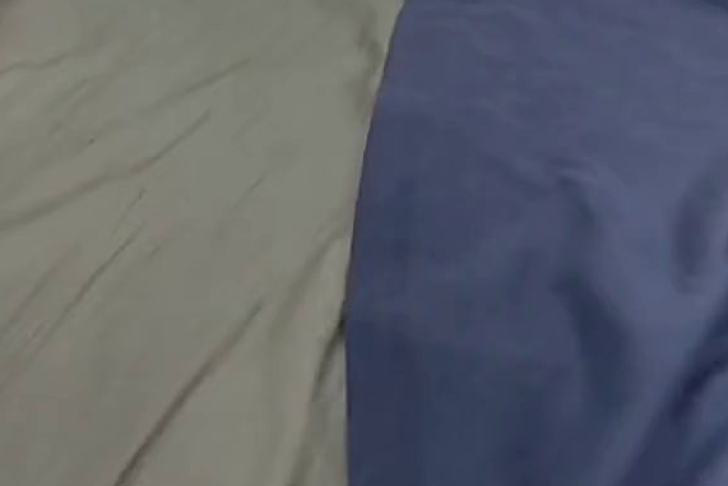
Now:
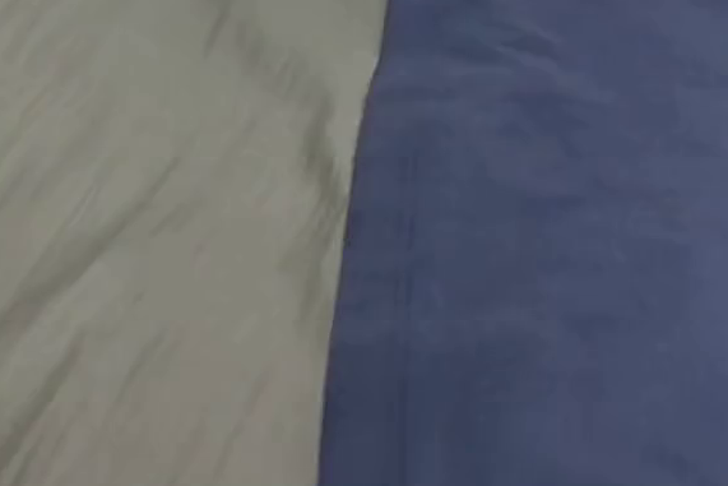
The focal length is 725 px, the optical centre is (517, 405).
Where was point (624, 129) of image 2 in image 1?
[556, 38]
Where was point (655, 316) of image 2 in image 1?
[567, 113]
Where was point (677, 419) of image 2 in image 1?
[576, 153]
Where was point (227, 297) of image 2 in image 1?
[311, 95]
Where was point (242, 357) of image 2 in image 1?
[320, 118]
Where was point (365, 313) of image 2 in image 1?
[396, 102]
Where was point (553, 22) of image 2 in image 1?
out of view
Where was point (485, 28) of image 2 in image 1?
out of view
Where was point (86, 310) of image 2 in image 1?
[215, 100]
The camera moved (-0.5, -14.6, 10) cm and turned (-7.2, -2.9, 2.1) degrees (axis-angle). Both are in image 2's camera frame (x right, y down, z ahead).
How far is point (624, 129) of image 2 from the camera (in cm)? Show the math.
In image 1: (556, 38)
Lens distortion: too large to triangulate
Depth ≈ 22.2 cm
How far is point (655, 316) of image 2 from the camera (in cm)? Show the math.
In image 1: (567, 113)
Lens distortion: too large to triangulate
Depth ≈ 18.9 cm
